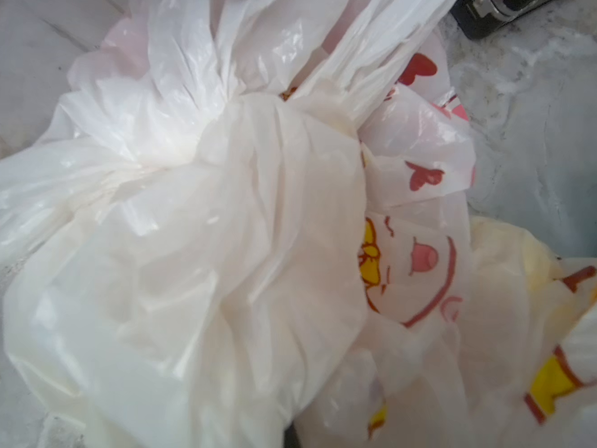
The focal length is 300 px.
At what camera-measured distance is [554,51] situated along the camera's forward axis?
306 mm

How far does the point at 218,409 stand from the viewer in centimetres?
7.3

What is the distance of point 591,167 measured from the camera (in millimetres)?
291

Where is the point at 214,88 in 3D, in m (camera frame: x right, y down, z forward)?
(-0.029, -0.043, 0.098)

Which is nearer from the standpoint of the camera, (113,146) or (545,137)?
(113,146)

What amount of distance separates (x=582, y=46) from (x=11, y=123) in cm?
47.6

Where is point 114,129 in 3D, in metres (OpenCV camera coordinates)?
(-0.079, -0.037, 0.118)

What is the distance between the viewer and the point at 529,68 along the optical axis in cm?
29.1

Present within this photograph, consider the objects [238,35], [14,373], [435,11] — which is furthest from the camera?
[14,373]

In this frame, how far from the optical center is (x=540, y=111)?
28.6 centimetres

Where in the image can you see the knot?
[205, 141]

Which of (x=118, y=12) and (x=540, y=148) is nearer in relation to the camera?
(x=118, y=12)

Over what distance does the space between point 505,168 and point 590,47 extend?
0.573 ft

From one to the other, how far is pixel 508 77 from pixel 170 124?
0.979 feet

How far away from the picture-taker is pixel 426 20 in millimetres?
118

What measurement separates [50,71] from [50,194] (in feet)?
0.292

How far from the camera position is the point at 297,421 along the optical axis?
9.1cm

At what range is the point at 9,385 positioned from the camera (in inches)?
5.43
